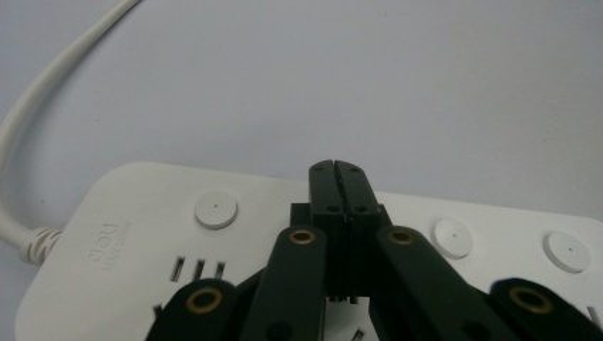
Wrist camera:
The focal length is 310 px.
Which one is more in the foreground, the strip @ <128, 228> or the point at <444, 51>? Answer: The strip @ <128, 228>.
